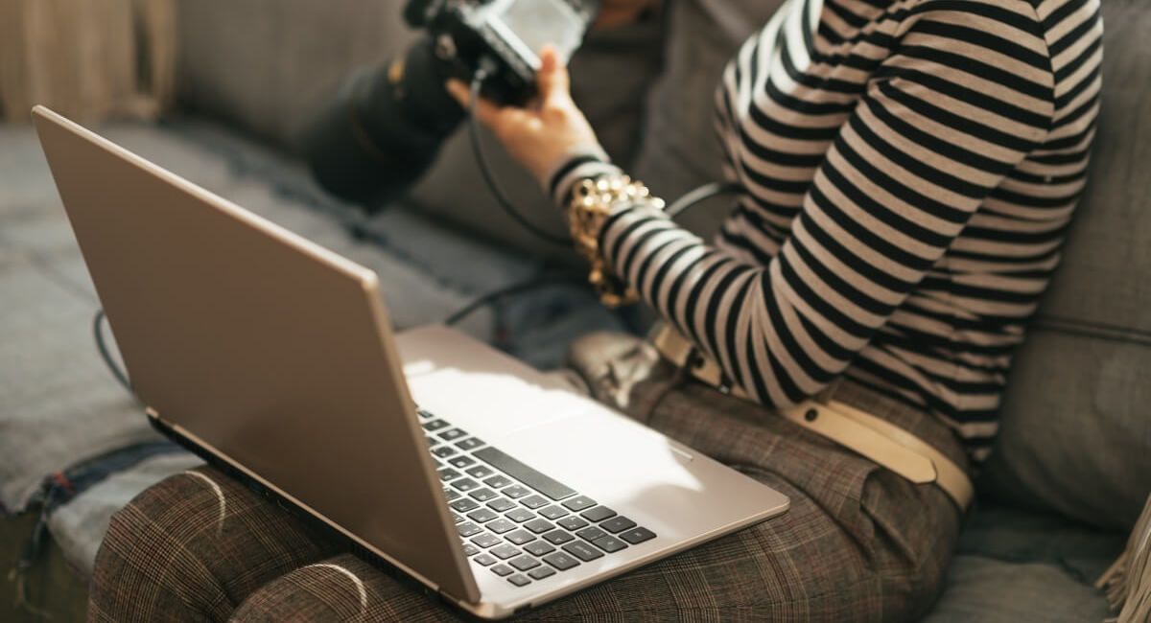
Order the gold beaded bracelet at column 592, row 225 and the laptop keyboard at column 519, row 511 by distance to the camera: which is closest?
The laptop keyboard is closer to the camera.

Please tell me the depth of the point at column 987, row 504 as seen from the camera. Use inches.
About 54.8 in from the camera.

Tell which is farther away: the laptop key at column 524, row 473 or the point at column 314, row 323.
The laptop key at column 524, row 473, by depth.

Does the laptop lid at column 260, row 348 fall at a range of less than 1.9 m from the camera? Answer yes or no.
yes

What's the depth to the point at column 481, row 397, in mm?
1259 mm or so.

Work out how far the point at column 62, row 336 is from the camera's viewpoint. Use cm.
Somewhere near 156.9 cm.

